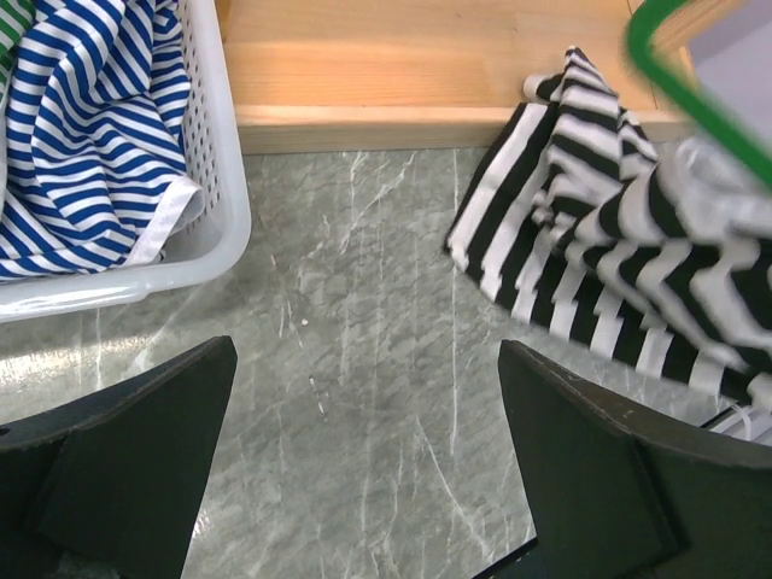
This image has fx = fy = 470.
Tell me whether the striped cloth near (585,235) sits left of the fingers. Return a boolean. false
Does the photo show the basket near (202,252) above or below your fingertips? In the photo, the basket near (202,252) is above the fingertips.
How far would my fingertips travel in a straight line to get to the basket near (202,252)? From the fingertips, the distance to the basket near (202,252) comes to 174 millimeters.
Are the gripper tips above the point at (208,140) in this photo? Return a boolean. False.
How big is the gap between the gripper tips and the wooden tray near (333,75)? The distance separating the wooden tray near (333,75) from the fingertips is 352 millimeters.
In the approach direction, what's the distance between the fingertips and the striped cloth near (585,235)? The striped cloth near (585,235) lies ahead of the gripper tips, along the gripper axis, by 176 millimeters.
